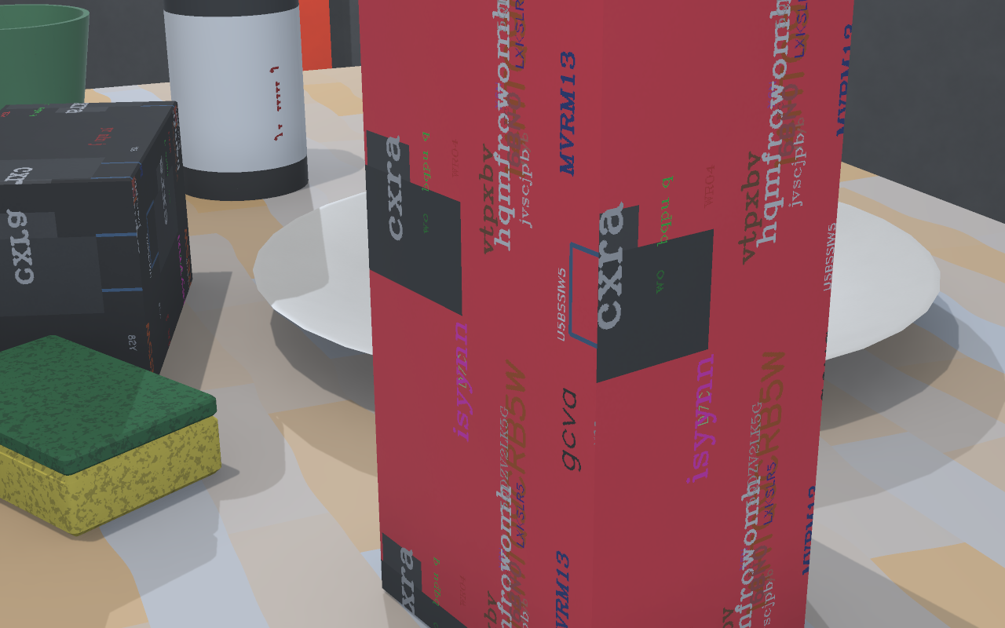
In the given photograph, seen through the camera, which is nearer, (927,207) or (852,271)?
(852,271)

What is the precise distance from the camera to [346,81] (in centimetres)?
101.3

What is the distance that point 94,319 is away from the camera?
0.488m

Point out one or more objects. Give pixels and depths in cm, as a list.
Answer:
- box (93, 227): 47.7 cm

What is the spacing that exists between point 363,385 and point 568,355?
0.749 ft

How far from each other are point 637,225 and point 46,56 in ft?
1.790

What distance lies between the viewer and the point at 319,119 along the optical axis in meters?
0.900

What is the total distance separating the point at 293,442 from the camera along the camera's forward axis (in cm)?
46.4

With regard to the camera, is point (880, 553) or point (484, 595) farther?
point (880, 553)

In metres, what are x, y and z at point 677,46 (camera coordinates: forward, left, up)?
(0.270, -0.033, 0.050)

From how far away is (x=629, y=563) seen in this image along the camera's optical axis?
303mm

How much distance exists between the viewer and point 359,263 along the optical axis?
60.1 centimetres

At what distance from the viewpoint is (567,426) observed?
29.4cm

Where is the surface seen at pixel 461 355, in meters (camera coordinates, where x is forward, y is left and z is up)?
(0.322, 0.009, -0.009)

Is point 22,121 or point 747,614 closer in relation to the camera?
point 747,614

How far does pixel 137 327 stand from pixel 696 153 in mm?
268

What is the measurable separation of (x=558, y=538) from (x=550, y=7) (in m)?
0.111

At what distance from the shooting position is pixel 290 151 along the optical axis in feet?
2.413
